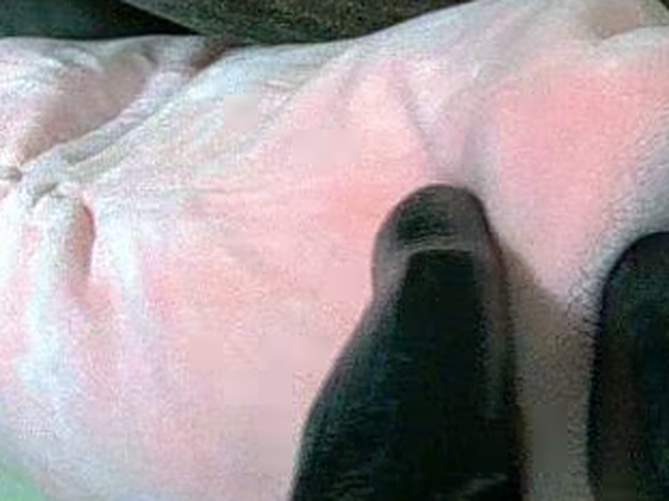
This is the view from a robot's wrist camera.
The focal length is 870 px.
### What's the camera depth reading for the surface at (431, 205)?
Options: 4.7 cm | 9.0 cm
9.0 cm

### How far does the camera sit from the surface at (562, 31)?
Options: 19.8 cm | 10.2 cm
10.2 cm

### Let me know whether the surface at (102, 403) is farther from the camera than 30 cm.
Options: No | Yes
No

